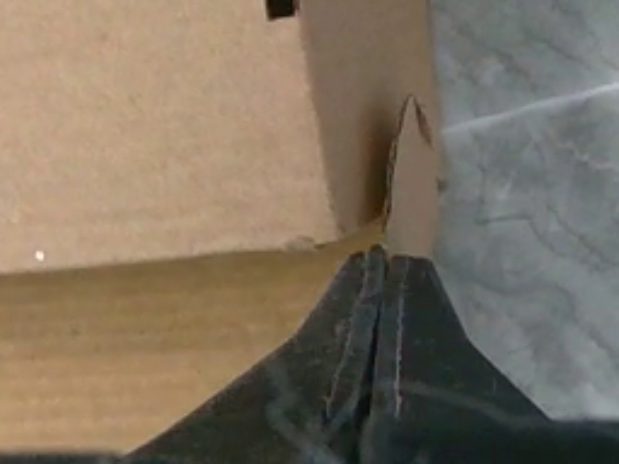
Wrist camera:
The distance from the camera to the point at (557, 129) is 0.173 m.
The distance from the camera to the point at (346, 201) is 0.141 m.
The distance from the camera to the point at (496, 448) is 0.034 m.
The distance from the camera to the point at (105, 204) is 0.150 m.
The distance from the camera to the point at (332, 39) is 0.140 m.
